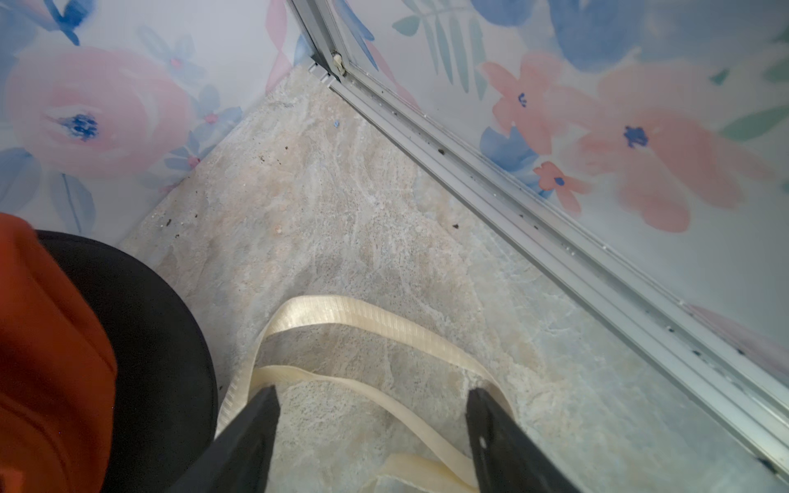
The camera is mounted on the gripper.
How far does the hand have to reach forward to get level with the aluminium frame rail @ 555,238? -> 14.7 centimetres
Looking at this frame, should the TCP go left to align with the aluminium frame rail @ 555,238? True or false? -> false
